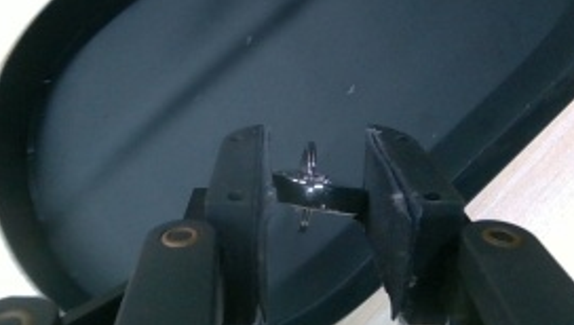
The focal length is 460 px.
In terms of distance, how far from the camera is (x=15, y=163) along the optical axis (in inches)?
6.74

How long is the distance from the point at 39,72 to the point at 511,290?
0.589 ft

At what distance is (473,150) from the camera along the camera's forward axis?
19.7cm

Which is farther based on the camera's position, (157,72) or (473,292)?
(157,72)

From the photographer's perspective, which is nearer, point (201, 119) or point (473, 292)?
point (473, 292)

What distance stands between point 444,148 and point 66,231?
0.157 metres

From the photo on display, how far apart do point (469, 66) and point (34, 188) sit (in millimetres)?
189

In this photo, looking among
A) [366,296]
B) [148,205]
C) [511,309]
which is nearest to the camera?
[511,309]

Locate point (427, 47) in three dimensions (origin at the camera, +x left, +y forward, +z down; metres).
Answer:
(-0.062, 0.201, -0.051)

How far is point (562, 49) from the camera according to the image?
20.6cm

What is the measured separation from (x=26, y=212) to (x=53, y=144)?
28 millimetres

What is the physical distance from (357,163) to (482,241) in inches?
4.72

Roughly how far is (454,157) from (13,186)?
0.574 feet

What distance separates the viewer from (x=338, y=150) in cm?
19.2

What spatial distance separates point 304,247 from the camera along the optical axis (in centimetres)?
18.6

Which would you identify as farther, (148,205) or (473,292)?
(148,205)

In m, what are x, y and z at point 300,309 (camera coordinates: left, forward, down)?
(-0.005, 0.183, 0.057)

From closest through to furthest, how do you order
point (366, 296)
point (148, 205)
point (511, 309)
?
point (511, 309)
point (366, 296)
point (148, 205)

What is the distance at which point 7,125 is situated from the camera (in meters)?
0.163

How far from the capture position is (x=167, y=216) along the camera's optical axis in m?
0.183

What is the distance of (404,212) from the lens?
8.0 cm

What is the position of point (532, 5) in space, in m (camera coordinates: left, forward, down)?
(-0.112, 0.208, -0.072)

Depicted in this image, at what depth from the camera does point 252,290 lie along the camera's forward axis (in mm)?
77
